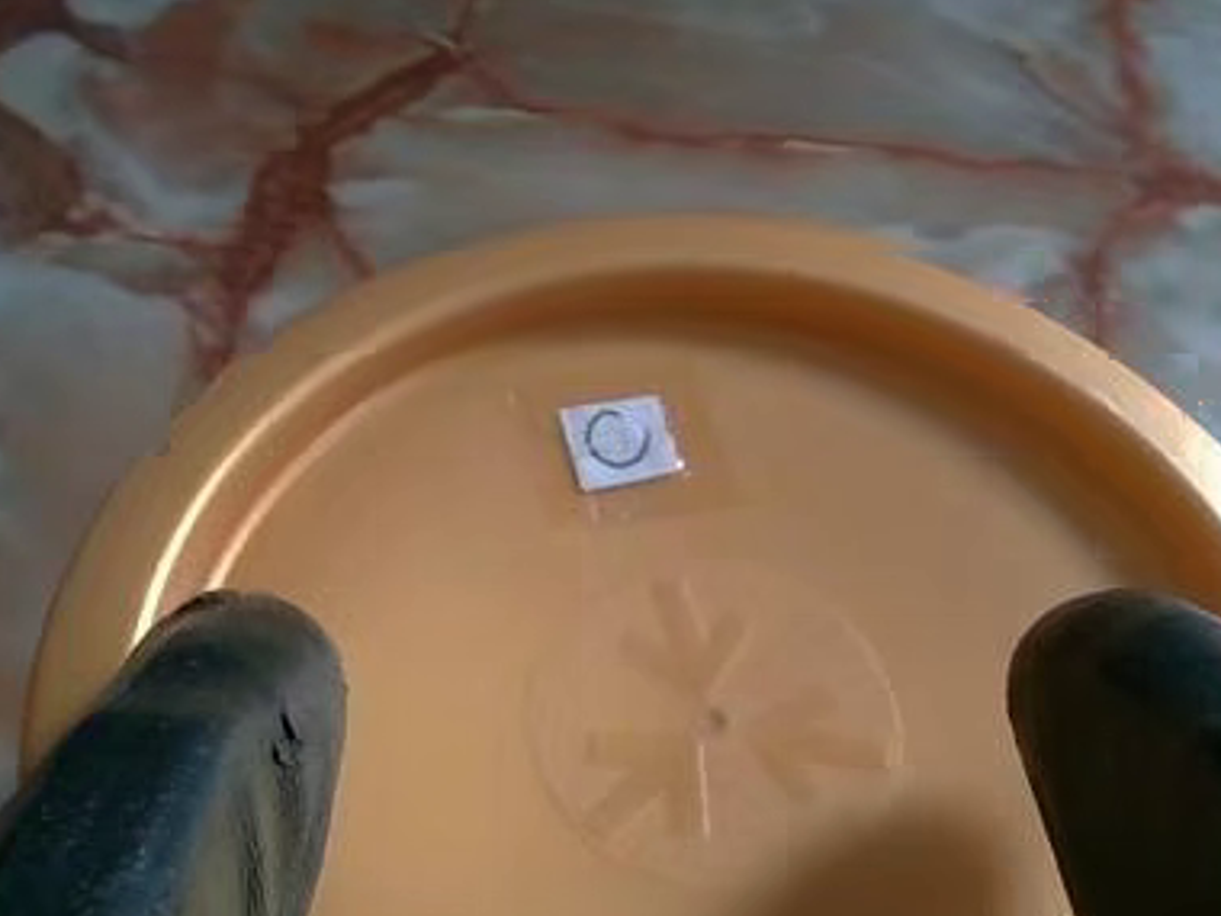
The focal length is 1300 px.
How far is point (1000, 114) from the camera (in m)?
0.274
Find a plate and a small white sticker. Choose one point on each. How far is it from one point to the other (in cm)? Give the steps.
Plate: pixel (679, 801), depth ≈ 11.9 cm
Small white sticker: pixel (621, 445), depth ≈ 14.2 cm
Difference in the image plane ≈ 3.6 cm
Depth difference = 14.2 − 11.9 = 2.3 cm
Total distance = √(difference in the image plane² + depth difference²) = √(3.6² + 2.3²) = 4.3 cm
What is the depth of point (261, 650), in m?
0.089
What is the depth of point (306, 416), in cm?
13.5
